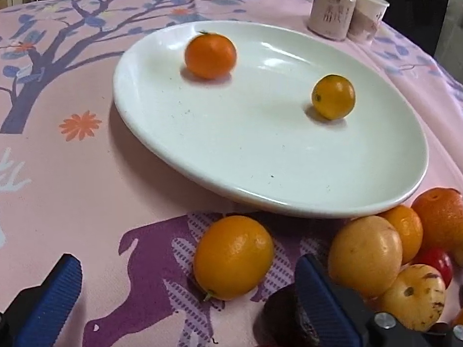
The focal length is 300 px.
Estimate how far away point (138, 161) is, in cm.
19.9
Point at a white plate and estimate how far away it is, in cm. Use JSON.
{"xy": [247, 135], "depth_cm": 21.4}
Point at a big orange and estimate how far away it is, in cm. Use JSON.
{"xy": [234, 255], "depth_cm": 12.6}
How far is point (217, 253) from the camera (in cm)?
12.7
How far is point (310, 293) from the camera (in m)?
0.10
